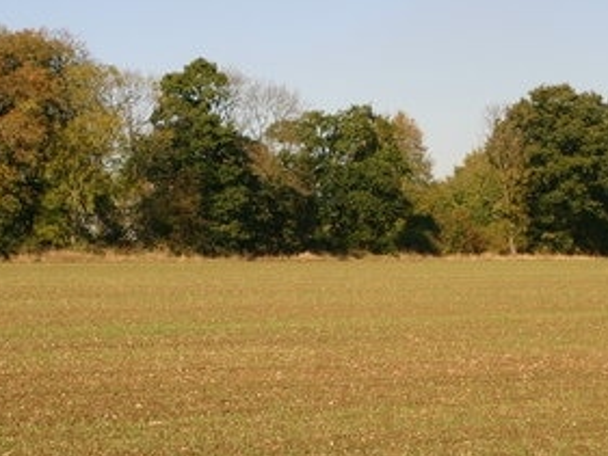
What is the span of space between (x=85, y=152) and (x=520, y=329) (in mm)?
46113

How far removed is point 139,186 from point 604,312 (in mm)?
42946

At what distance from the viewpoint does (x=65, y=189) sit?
68.9m

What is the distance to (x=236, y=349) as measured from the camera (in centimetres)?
2244

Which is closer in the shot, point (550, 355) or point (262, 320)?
point (550, 355)

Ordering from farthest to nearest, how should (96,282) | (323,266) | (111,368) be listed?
(323,266), (96,282), (111,368)

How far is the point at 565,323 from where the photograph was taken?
30.6 m

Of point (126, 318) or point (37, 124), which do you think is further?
point (37, 124)

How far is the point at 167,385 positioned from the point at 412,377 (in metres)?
4.30

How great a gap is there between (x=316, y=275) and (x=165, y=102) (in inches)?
907

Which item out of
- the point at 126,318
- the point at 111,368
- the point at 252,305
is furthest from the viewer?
the point at 252,305

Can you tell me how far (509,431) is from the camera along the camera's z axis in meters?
14.0

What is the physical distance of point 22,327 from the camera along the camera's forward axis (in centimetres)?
2583

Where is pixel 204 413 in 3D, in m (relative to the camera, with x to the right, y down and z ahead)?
(-1.34, 2.50, 14.81)

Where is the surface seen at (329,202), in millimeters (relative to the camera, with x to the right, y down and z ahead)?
(1844, -1832, 79901)

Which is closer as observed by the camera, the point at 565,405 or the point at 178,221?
the point at 565,405

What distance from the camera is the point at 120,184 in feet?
235

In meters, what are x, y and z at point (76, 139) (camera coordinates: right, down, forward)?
(-14.11, -5.49, 69.15)

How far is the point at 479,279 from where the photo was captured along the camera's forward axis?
5395cm

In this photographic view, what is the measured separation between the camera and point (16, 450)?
1209cm

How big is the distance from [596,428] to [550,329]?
1454 cm

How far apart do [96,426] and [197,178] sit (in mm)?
58505

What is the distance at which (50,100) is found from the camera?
69.8 m
